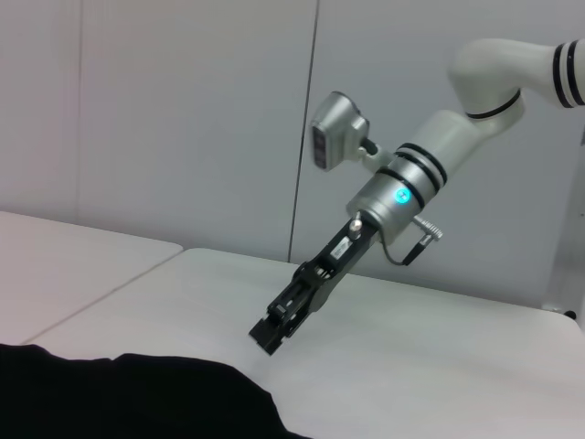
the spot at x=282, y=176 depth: 34.8 inches.
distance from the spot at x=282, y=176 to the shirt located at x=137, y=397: 19.3 inches.
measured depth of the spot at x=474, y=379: 22.6 inches.
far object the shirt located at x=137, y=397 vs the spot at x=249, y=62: The spot at x=249, y=62.
